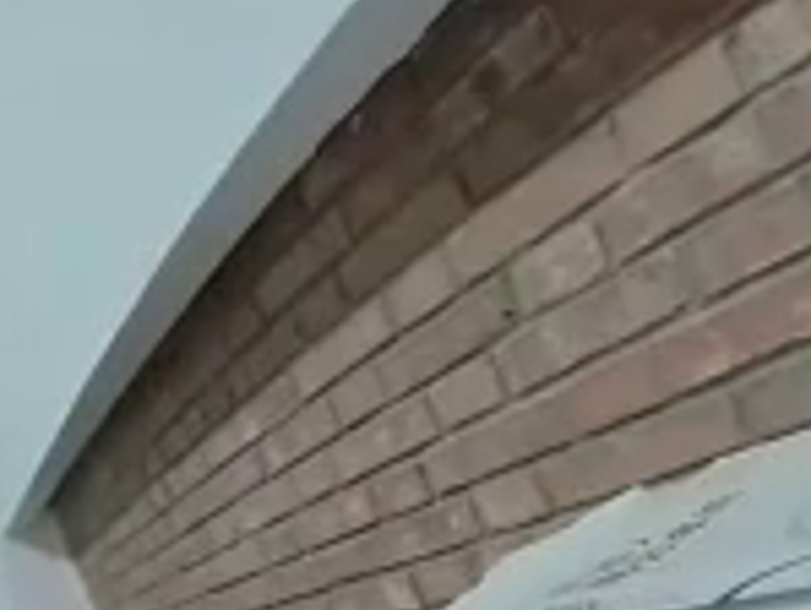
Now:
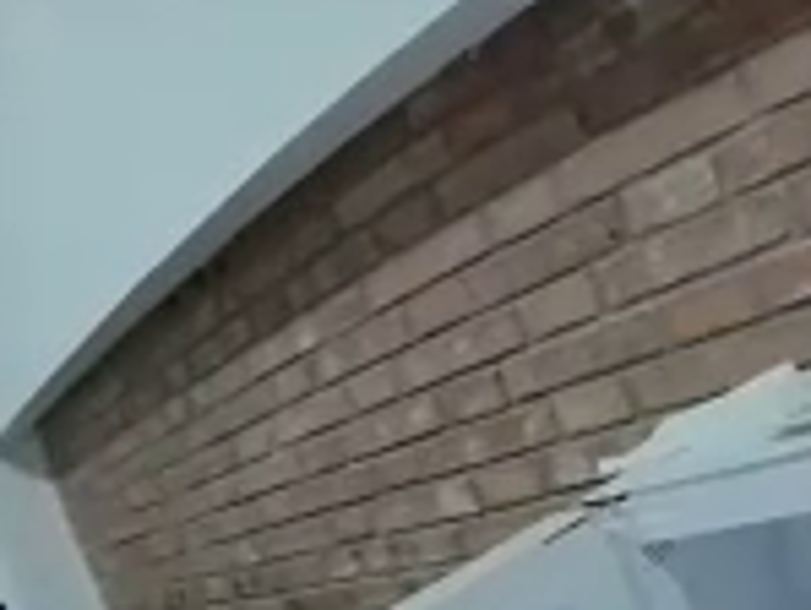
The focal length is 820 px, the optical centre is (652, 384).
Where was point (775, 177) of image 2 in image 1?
[663, 239]
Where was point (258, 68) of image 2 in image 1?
[146, 161]
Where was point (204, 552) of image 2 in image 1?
out of view
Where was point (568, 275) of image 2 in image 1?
[470, 360]
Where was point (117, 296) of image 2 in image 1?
[74, 392]
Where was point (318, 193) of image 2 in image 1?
[242, 279]
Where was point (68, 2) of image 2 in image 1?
[3, 100]
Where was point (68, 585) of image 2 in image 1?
out of view
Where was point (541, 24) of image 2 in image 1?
[414, 86]
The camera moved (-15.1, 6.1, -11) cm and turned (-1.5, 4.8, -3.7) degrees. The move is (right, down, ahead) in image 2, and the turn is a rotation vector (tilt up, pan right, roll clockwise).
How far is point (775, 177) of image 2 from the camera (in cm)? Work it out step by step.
Same point in image 1: (663, 239)
Lens distortion: small
Corrected for the turn = (663, 239) rotated by (1.5, -4.8, 3.7) degrees = (604, 215)
Disparity in x = 604 - 775 = -171 px
Pixels from centre = 604 - 652 = -48 px
Depth = (focal length * move right - pixels from centre * move ahead) / disparity = (820 * (-15.1) - (-48) * (-11)) / (-171) = (-12382 - 528) / (-171) = -12910 / (-171) = 75.5 cm
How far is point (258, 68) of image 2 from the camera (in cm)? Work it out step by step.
Same point in image 1: (146, 161)
Lens distortion: too large to triangulate
Depth by eye ≈ 86.4 cm
